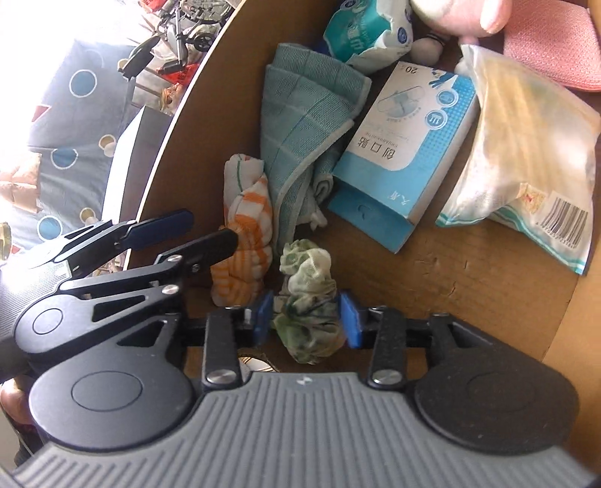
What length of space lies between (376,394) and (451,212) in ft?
0.406

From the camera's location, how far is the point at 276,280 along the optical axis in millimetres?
225

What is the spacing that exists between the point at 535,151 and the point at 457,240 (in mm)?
73

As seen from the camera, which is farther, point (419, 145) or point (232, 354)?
point (419, 145)

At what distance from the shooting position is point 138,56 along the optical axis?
1335mm

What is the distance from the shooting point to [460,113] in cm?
14.8

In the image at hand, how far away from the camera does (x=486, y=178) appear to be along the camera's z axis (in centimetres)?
12.5

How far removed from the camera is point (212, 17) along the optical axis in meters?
1.351

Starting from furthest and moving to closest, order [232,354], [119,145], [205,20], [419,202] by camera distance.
[205,20] → [119,145] → [419,202] → [232,354]

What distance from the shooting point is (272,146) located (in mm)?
205

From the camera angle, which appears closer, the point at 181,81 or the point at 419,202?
the point at 419,202

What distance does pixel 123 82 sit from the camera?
169.4cm

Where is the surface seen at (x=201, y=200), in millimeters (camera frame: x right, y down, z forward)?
(-81, -21, 209)

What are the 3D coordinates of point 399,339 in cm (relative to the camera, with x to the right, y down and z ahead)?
(2.6, 3.1, 7.1)

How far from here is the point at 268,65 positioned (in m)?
0.206

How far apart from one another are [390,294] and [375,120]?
12.0 centimetres

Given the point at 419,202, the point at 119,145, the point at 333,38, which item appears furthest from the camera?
the point at 119,145

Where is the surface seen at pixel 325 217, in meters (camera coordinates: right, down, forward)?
(0.015, -0.007, 0.212)

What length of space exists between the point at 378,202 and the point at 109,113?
238.2 cm

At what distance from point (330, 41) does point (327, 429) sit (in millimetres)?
248

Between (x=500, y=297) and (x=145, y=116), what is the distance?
4.362 ft

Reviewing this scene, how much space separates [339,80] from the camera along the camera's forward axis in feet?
0.631

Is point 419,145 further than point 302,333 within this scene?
Yes
